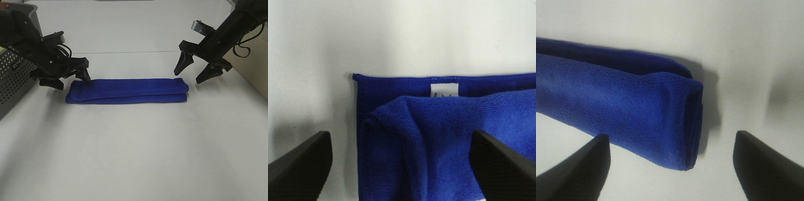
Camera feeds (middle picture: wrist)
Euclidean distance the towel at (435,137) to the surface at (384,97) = 4.9 cm.
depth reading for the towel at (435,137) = 12.9 cm.
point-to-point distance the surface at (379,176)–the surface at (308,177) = 5.1 cm.
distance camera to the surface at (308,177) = 9.3 cm.
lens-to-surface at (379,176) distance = 13.3 cm.
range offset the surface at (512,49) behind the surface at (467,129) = 5.9 cm.
